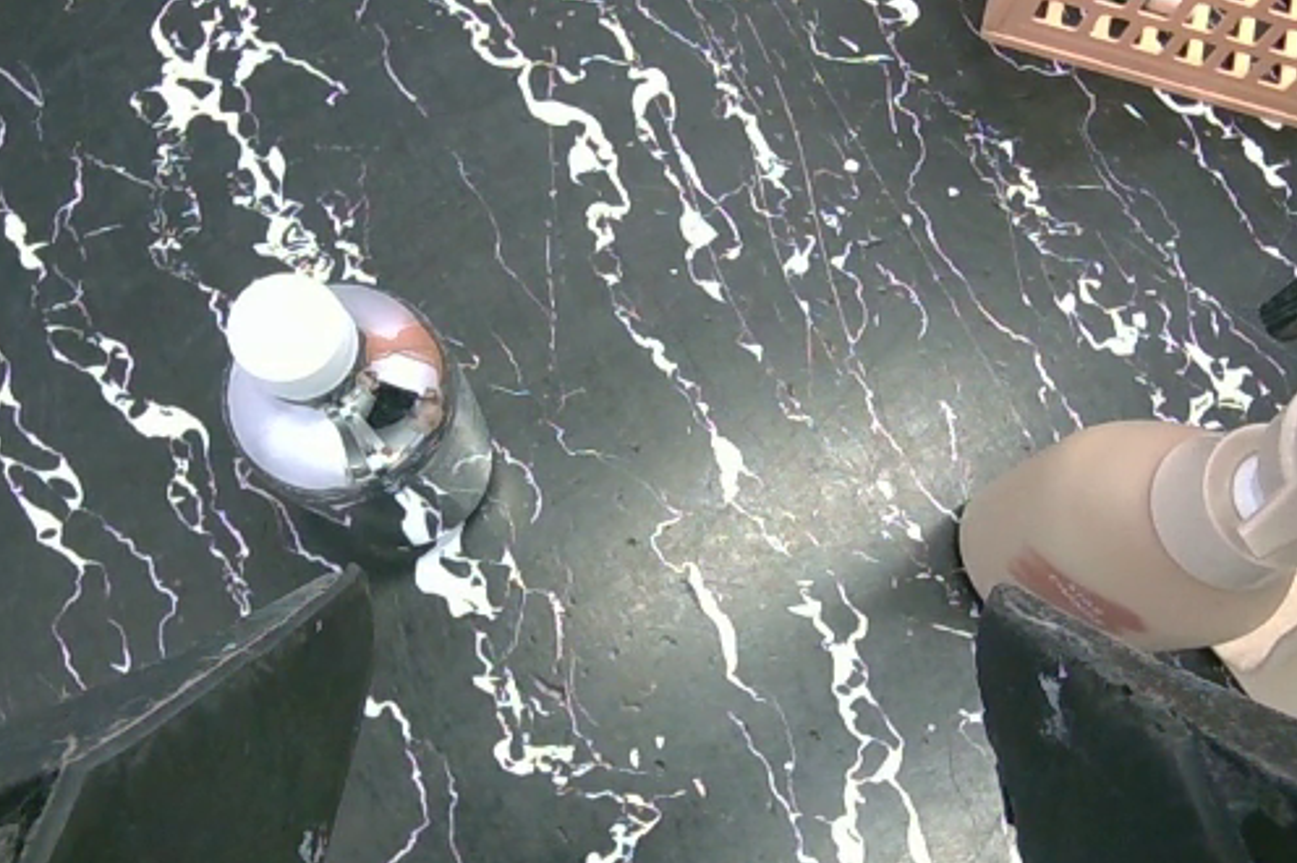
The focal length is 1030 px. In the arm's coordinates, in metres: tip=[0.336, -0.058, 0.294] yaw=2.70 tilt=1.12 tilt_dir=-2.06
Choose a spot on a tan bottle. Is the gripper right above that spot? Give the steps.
Tan bottle: pixel (1167, 534)
Spot straight below the gripper: (623, 688)
Error right in the picture: about 0.152 m
Error up in the picture: about 0.037 m
Picture right, in the arm's axes = (cos(yaw), sin(yaw)) = (cos(2.70), sin(2.70)) = (-0.904, 0.427)
Picture up, in the arm's axes = (-sin(yaw), cos(yaw)) = (-0.427, -0.904)
Move = error right * picture right + error up * picture up = 0.152 * (-0.904, 0.427) + 0.037 * (-0.427, -0.904) = (-0.153, 0.031) m
Goal = tip + move = (0.336, -0.058) + (-0.153, 0.031) = (0.183, -0.027) m
Length of the move = sqrt((-0.153)^2 + 0.031^2) = 0.156 m
Lined up (within 0.02 m)? 0.156 >= 0.02, so no
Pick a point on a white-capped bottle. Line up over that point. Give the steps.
White-capped bottle: pixel (354, 417)
Spot straight below the gripper: (623, 688)
Error right in the picture: about -0.085 m
Error up in the picture: about 0.073 m
Picture right, in the arm's axes = (cos(yaw), sin(yaw)) = (cos(2.70), sin(2.70)) = (-0.904, 0.427)
Picture up, in the arm's axes = (-sin(yaw), cos(yaw)) = (-0.427, -0.904)
Move = error right * picture right + error up * picture up = -0.085 * (-0.904, 0.427) + 0.073 * (-0.427, -0.904) = (0.046, -0.102) m
Goal = tip + move = (0.336, -0.058) + (0.046, -0.102) = (0.382, -0.160) m
Length of the move = sqrt(0.046^2 + (-0.102)^2) = 0.112 m
Lined up already (within 0.02 m)? 0.112 >= 0.02, so no
